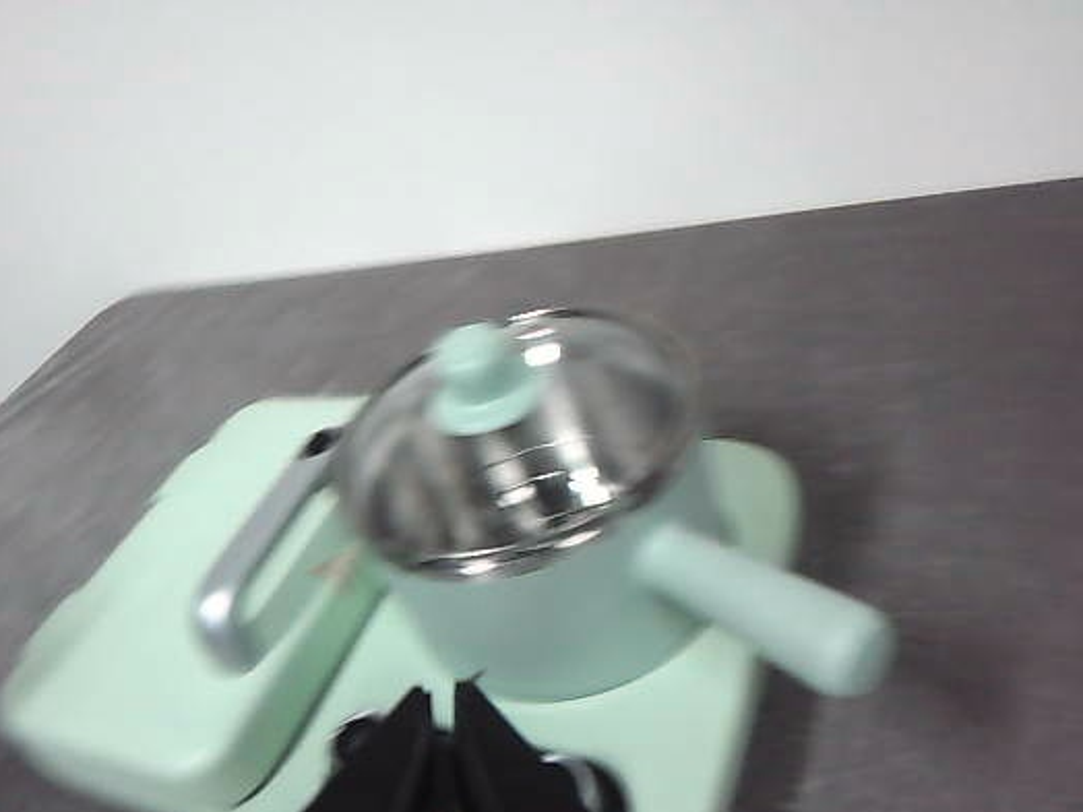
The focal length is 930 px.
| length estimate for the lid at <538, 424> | 6.0 inches |
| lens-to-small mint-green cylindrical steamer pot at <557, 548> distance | 13.0 inches |
